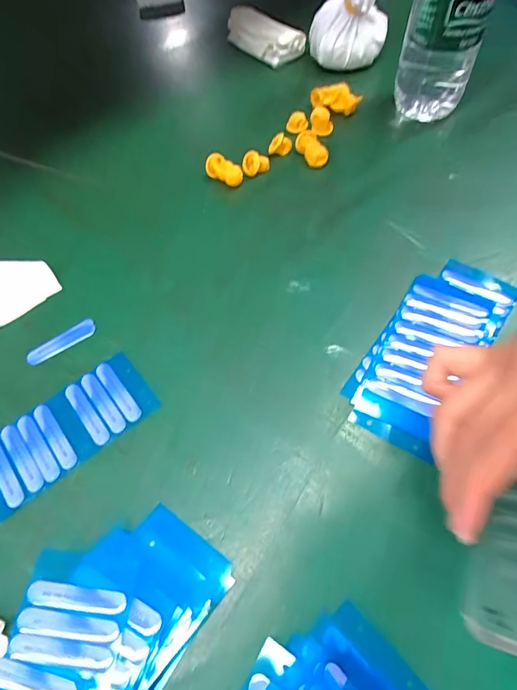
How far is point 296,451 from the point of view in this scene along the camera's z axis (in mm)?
259

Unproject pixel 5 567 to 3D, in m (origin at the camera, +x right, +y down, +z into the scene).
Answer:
(-0.141, 0.124, 0.235)

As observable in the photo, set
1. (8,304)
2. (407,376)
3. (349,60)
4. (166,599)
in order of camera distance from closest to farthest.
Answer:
(166,599) → (407,376) → (8,304) → (349,60)

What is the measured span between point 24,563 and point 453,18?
482 mm

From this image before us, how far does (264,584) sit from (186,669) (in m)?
0.053

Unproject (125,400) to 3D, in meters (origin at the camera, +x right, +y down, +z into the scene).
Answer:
(-0.090, 0.037, 0.283)

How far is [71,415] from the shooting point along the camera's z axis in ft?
0.921

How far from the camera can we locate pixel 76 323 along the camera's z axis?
317 mm

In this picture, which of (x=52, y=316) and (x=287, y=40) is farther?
(x=287, y=40)

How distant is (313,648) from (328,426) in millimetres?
116

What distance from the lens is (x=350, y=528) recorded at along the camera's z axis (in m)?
0.237

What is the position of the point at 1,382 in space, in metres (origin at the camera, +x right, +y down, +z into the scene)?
(-0.182, 0.027, 0.296)

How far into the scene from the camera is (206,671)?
0.207 m

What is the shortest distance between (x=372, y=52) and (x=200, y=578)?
0.507 m

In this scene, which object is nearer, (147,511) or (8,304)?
(147,511)

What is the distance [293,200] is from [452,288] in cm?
17.0

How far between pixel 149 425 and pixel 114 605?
100mm

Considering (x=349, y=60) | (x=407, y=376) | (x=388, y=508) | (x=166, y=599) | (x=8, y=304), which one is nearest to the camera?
(x=166, y=599)

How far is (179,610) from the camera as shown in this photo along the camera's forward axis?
0.212 metres

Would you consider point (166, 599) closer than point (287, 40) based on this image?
Yes

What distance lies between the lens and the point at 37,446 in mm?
271

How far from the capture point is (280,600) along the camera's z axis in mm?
223

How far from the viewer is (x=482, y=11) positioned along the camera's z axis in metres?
0.329
